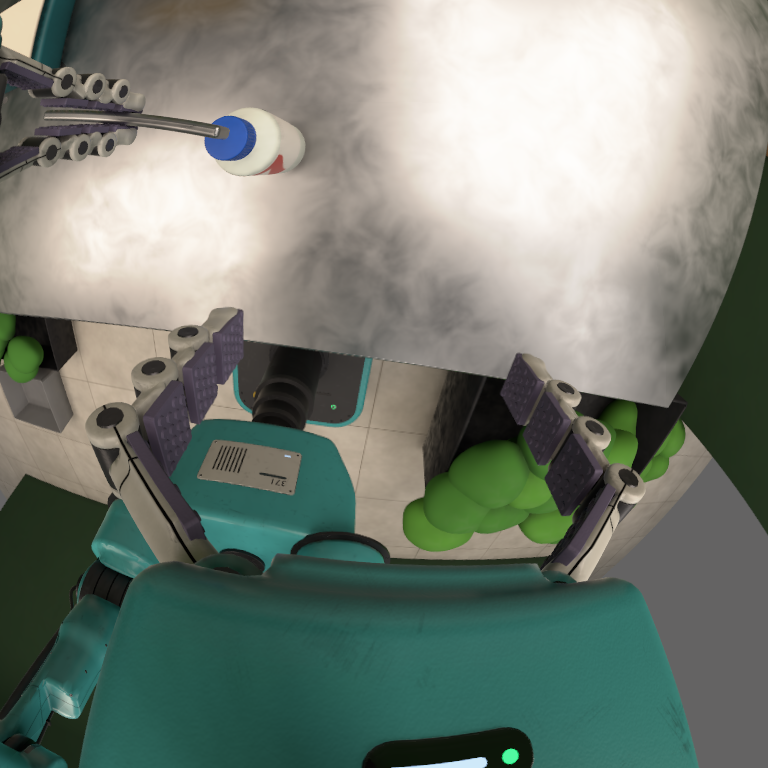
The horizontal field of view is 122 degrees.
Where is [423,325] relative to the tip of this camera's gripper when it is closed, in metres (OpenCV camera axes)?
(0.049, -0.057, 0.275)

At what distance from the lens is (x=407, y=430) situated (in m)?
1.630

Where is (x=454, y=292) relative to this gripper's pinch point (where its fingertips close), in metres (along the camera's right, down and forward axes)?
(0.083, -0.093, 0.252)

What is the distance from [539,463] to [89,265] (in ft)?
1.777

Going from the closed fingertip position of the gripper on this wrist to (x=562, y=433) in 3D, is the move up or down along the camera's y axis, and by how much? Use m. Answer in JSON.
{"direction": "down", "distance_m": 0.030}

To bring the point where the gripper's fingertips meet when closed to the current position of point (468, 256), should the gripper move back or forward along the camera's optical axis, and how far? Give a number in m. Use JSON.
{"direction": "forward", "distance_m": 0.229}

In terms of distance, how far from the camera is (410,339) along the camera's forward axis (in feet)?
1.424

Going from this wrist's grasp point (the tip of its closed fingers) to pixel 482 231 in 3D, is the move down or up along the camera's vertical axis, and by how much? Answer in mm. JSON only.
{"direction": "up", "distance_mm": 155}

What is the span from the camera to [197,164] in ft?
0.999

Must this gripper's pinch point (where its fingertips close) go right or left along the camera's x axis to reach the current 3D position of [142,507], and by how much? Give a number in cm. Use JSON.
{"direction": "left", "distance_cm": 5.0}

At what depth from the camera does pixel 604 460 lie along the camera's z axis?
0.318ft

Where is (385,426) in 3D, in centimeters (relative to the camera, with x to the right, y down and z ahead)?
(0.7, 19.2, 161.3)

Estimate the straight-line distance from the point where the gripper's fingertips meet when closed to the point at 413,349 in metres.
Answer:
0.296

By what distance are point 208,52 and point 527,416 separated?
44.8 centimetres

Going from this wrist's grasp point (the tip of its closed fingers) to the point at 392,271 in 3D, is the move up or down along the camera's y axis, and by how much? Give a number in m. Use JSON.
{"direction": "up", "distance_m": 0.112}

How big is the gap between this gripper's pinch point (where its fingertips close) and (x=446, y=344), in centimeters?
30.2

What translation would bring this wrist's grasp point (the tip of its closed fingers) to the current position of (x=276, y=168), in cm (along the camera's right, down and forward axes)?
(-8.9, -16.8, 10.7)

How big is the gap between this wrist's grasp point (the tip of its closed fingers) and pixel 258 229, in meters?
0.290

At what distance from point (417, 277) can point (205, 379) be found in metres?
0.323

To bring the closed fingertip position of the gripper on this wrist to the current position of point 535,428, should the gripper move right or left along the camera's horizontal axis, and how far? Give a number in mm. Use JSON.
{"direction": "right", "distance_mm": 59}
